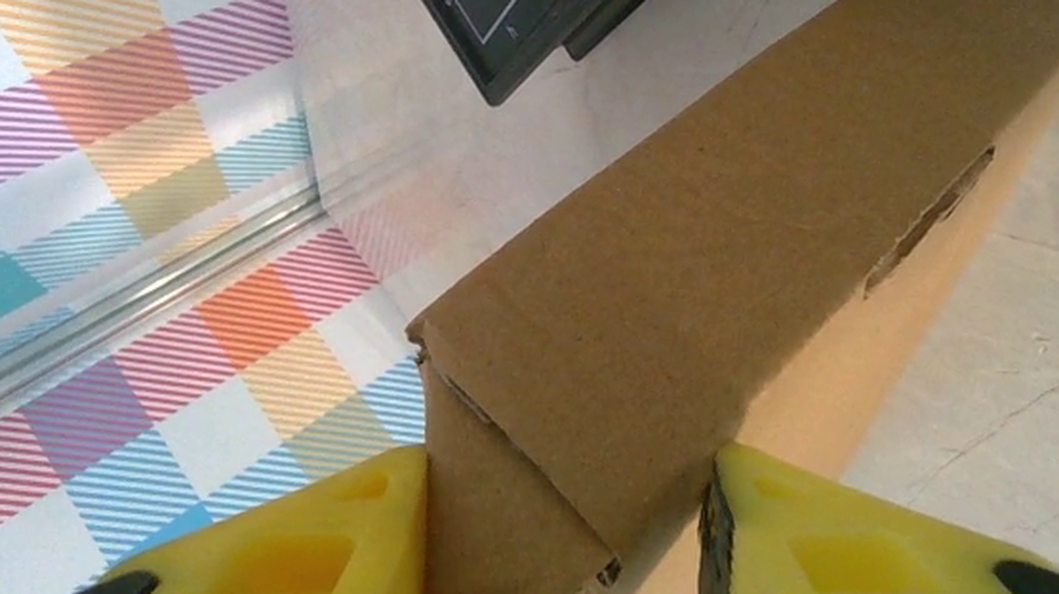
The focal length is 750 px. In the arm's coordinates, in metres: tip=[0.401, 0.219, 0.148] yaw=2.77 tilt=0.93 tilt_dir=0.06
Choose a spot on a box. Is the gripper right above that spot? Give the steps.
Box: pixel (759, 240)
Spot straight below the gripper: (983, 146)
Error right in the image: about -0.006 m
Error up in the image: about 0.012 m (measured parallel to the ground, though from here the point appears below the landing spot)
Image right, in the arm's axes = (cos(yaw), sin(yaw)) = (cos(2.77), sin(2.77)) = (-0.932, 0.363)
Image up, in the arm's axes = (-sin(yaw), cos(yaw)) = (-0.363, -0.932)
Move = error right * image right + error up * image up = -0.006 * (-0.932, 0.363) + 0.012 * (-0.363, -0.932) = (0.001, -0.013) m
Goal = tip + move = (0.401, 0.219) + (0.001, -0.013) = (0.402, 0.206) m
Length of the move = sqrt(0.001^2 + (-0.013)^2) = 0.013 m
Lined up (within 0.02 m)? 0.013 < 0.02, so yes
